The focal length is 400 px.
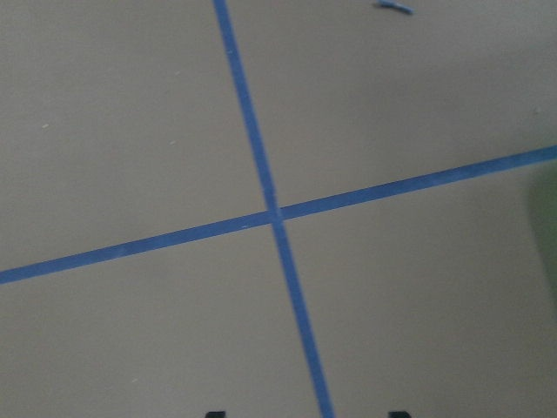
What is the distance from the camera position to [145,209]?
1.021ft

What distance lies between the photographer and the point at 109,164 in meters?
0.315

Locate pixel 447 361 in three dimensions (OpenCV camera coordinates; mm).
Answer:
(120, 107, 288)

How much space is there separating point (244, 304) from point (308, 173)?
0.108 metres

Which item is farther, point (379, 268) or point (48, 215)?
point (48, 215)

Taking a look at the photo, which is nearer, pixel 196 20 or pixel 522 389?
pixel 522 389

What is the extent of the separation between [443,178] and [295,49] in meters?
0.147

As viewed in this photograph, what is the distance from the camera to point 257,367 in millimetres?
298

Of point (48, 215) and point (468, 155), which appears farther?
point (48, 215)

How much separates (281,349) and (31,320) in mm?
195

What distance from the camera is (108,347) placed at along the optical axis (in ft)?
1.010

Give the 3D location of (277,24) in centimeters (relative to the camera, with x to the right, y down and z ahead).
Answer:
(-0.1, -14.3, 31.1)

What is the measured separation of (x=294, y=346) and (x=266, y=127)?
0.164 metres

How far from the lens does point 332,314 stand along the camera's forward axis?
29.6cm

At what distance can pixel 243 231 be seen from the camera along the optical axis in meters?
0.304

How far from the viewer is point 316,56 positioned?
308 mm

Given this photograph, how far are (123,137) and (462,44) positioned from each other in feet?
0.874

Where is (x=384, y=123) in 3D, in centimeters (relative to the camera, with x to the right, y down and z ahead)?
(7.8, -6.6, 30.1)

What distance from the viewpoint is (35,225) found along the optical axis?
1.042ft

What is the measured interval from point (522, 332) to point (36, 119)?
40.1cm

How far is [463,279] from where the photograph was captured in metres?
0.291
